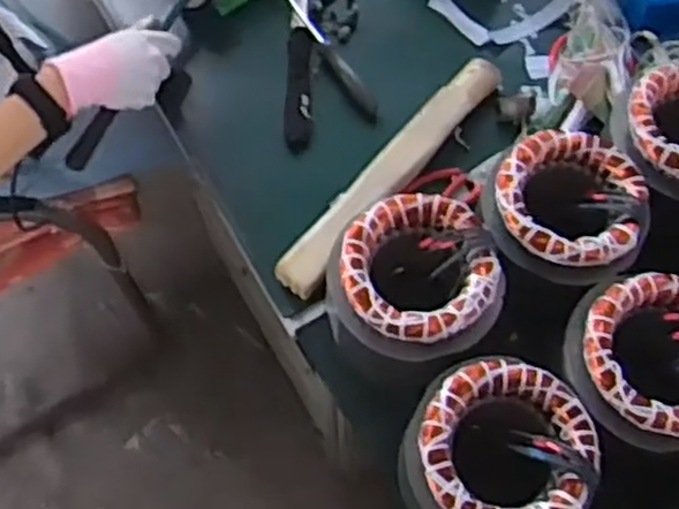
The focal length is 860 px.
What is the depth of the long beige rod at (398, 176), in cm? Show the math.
Edge pixels: (490, 61), (286, 288)
Real span ≈ 31.6 cm
Apparent span = √((490 − 286)² + (288 − 61)²) = 305 px
Distance from the camera = focal length × real span / apparent span = 860 × 31.6 / 305 = 89.1 cm
